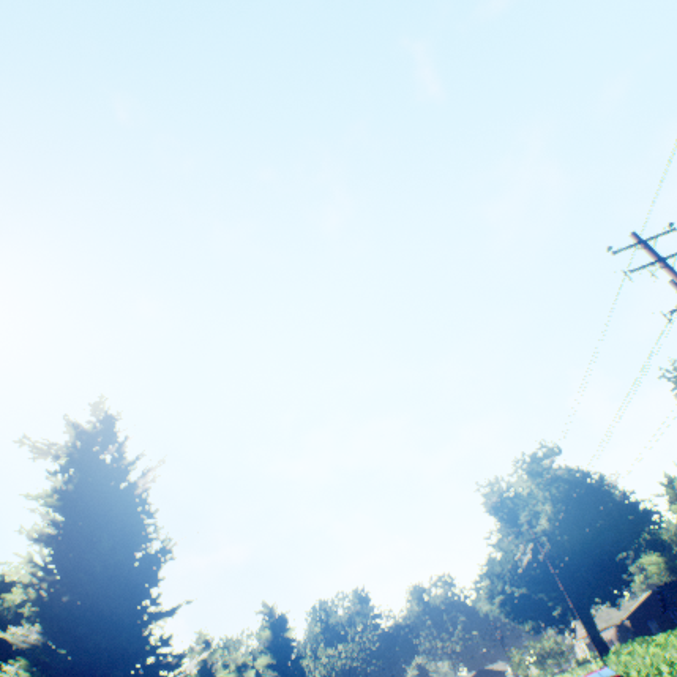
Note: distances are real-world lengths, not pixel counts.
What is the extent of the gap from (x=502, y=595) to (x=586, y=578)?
10014 mm

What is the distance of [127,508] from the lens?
410 inches

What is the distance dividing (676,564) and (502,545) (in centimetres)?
3396

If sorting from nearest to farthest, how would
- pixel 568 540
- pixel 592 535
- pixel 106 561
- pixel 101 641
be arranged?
1. pixel 101 641
2. pixel 106 561
3. pixel 568 540
4. pixel 592 535

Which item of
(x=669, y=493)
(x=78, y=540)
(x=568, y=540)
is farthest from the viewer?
(x=568, y=540)

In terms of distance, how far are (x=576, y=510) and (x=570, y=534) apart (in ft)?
19.4

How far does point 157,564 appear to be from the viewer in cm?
1006

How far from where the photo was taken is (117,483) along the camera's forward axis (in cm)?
1052

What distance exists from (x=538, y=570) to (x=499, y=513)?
9.87 meters

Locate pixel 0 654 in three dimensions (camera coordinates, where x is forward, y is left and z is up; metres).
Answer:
(44.88, 32.53, -30.58)

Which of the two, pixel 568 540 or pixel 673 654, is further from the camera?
pixel 568 540

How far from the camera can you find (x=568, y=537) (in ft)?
174

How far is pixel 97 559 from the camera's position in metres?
9.26

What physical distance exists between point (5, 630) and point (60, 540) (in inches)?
2155

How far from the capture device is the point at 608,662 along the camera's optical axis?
35176mm

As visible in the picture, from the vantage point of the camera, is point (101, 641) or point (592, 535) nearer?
point (101, 641)

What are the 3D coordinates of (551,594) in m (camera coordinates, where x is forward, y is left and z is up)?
(53.73, -23.06, -28.15)

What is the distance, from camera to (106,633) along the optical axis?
8.24 m

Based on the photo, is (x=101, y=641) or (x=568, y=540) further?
(x=568, y=540)

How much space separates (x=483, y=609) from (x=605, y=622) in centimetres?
2137

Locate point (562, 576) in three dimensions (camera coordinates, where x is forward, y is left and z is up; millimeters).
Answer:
(51548, -23179, -25109)

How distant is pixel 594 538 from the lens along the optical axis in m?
58.2

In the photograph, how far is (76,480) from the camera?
10313 mm
